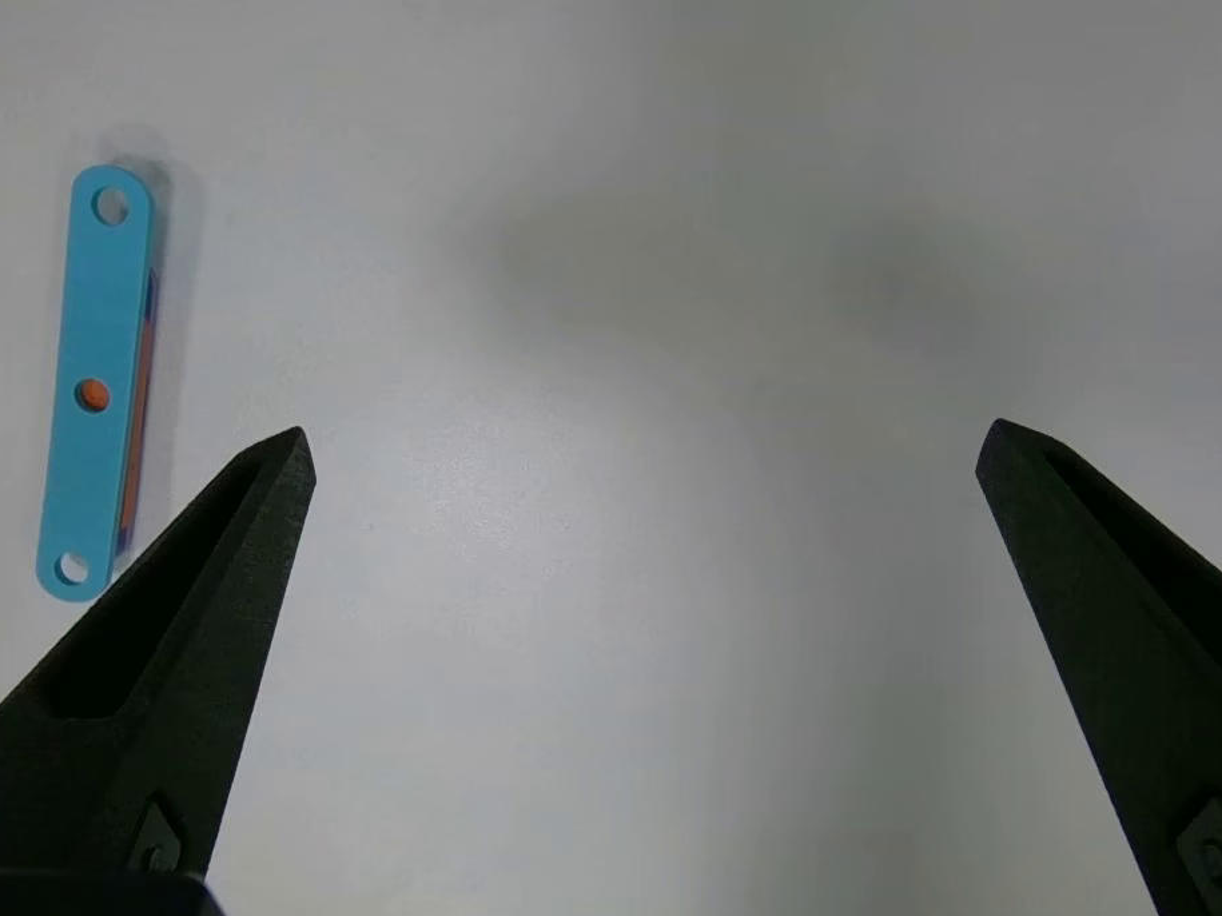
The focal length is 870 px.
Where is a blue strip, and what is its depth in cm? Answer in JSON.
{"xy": [107, 271], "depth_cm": 22.6}
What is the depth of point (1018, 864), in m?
0.282
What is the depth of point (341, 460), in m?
0.249
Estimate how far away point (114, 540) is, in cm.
24.5
